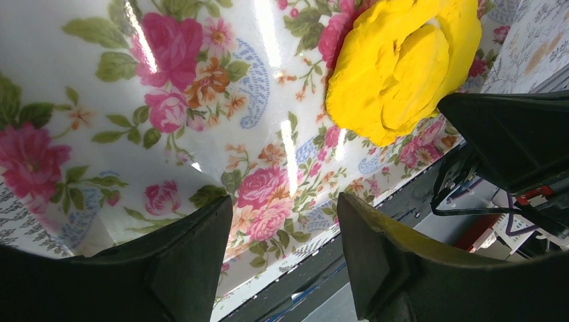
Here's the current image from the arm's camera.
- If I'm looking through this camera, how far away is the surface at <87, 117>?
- 92 mm
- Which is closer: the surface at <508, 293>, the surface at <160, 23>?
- the surface at <508, 293>
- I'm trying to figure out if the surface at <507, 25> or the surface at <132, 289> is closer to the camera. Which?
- the surface at <132, 289>
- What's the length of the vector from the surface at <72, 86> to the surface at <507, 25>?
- 252 mm
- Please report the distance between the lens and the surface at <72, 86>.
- 86 mm
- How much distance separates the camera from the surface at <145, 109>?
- 102 mm
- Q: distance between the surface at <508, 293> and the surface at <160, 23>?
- 108 mm
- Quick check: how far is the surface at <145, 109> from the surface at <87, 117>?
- 18 mm
